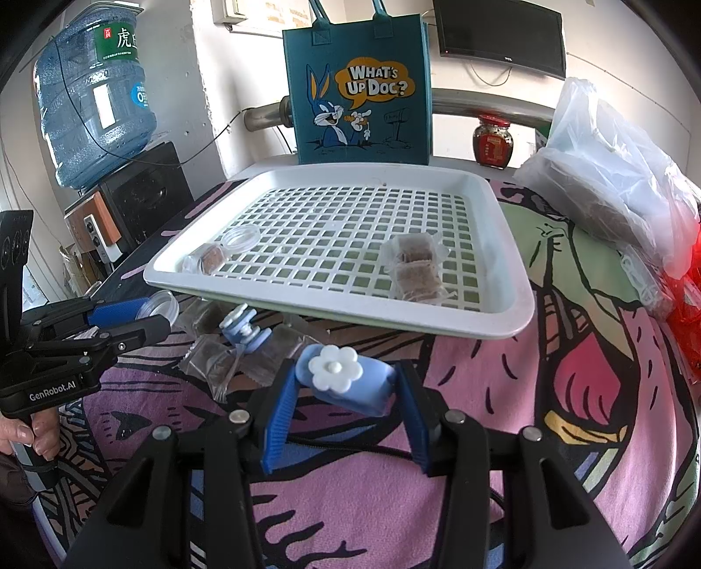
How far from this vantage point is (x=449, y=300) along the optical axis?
17.1 cm

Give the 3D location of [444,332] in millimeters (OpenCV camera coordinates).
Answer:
(48, 18, 126)

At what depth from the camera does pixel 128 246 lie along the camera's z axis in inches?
14.57

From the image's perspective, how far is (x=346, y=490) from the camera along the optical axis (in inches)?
4.06

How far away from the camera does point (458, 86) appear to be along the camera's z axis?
1.033 metres

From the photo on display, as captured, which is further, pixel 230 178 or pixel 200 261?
pixel 230 178

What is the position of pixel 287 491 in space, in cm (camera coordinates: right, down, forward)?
(-2.9, 9.6, 10.4)

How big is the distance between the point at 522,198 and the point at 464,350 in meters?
0.283

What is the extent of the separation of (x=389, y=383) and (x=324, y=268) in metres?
0.123

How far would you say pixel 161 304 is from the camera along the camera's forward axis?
6.72 inches

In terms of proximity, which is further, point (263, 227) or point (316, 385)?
point (263, 227)

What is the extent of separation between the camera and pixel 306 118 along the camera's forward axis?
0.423 m

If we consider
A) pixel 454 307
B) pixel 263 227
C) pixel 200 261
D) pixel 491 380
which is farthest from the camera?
pixel 263 227

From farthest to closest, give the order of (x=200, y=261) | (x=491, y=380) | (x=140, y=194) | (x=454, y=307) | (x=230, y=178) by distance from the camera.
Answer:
(x=230, y=178) > (x=140, y=194) > (x=200, y=261) > (x=454, y=307) > (x=491, y=380)

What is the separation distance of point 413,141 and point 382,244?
0.300 m

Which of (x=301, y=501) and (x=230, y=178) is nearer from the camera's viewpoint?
(x=301, y=501)

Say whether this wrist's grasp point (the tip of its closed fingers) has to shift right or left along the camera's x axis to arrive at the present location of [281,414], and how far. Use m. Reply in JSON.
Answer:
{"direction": "left", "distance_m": 0.024}

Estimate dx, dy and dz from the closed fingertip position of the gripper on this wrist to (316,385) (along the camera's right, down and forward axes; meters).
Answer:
(-0.014, -0.001, -0.026)

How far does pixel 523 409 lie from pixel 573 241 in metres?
0.228

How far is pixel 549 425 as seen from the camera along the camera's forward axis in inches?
4.16

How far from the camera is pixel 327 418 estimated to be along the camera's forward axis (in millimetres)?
133

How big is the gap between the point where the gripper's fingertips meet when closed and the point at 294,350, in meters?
0.036

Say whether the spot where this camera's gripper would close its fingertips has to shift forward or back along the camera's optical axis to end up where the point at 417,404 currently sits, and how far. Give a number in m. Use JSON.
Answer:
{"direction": "back", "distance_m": 0.046}

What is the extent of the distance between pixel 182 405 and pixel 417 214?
26.4cm

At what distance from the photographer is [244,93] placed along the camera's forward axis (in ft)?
1.572

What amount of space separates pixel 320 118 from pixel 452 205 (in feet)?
1.055

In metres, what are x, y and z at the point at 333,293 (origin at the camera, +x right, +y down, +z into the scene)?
(-0.008, -0.001, 0.148)
